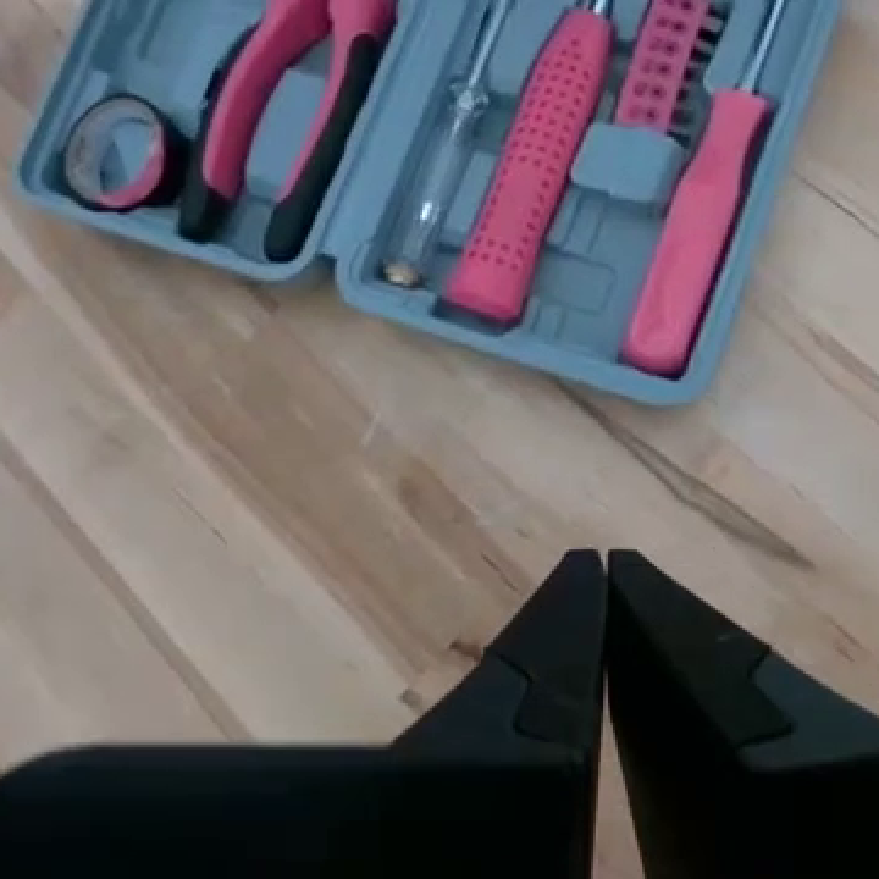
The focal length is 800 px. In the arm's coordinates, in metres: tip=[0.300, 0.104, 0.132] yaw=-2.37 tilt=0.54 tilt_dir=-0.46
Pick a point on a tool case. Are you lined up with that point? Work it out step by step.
Tool case: at (147, 50)
Going straight down, the gripper lands at: (651, 571)
Gap right in the image ≈ -0.181 m
Gap up in the image ≈ 0.191 m
Image right, in the arm's axes = (cos(yaw), sin(yaw)) = (cos(-2.37), sin(-2.37)) = (-0.717, -0.697)
Image up, in the arm's axes = (-sin(yaw), cos(yaw)) = (0.697, -0.717)
Move = gap right × image right + gap up × image up = -0.181 × (-0.717, -0.697) + 0.191 × (0.697, -0.717) = (0.263, -0.011) m
New position = tip + move = (0.300, 0.104) + (0.263, -0.011) = (0.563, 0.093) m
Length of the move = √(0.263² + (-0.011)²) = 0.263 m
Lined up (within 0.02 m)? 0.263 ≥ 0.02, so no
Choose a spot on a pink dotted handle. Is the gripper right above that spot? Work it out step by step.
Pink dotted handle: at (489, 284)
Going straight down, the gripper lands at: (651, 571)
Gap right in the image ≈ -0.046 m
Gap up in the image ≈ 0.086 m
Image right, in the arm's axes = (cos(yaw), sin(yaw)) = (cos(-2.37), sin(-2.37)) = (-0.717, -0.697)
Image up, in the arm's axes = (-sin(yaw), cos(yaw)) = (0.697, -0.717)
Move = gap right × image right + gap up × image up = -0.046 × (-0.717, -0.697) + 0.086 × (0.697, -0.717) = (0.093, -0.030) m
New position = tip + move = (0.300, 0.104) + (0.093, -0.030) = (0.393, 0.074) m
Length of the move = √(0.093² + (-0.030)²) = 0.098 m
Lined up (within 0.02 m)? 0.098 ≥ 0.02, so no
